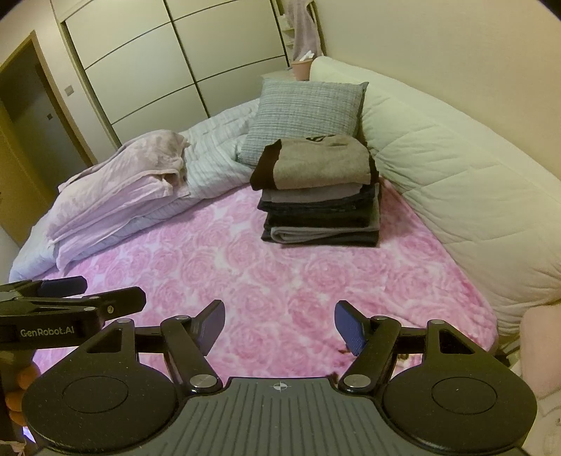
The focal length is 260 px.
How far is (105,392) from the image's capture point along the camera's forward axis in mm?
45

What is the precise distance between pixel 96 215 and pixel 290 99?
860 millimetres

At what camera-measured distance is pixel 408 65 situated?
0.665m

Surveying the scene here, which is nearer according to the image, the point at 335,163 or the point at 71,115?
the point at 335,163

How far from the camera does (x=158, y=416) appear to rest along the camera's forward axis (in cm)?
4.2

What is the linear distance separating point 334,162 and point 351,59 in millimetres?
903

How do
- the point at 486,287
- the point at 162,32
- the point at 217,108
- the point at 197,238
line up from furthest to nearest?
the point at 217,108 → the point at 162,32 → the point at 197,238 → the point at 486,287

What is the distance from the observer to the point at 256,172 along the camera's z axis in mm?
614

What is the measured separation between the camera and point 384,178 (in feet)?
2.563

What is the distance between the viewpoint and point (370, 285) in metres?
0.568

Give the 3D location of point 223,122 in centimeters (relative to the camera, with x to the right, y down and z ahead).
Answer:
(-28.9, -63.3, 123.4)

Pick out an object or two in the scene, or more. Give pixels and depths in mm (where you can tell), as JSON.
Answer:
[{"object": "doorway", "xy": [25, 140]}, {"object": "pink rose-patterned bed cover", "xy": [245, 274], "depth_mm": 695}, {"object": "dark band", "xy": [265, 168]}]

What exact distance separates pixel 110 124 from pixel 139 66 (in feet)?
1.974

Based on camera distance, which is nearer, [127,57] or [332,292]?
[332,292]

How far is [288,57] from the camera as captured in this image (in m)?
1.836

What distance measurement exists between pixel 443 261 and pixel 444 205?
135mm

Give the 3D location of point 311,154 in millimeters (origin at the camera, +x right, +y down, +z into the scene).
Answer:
(76, -217, 603)

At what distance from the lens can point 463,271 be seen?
50.1 cm
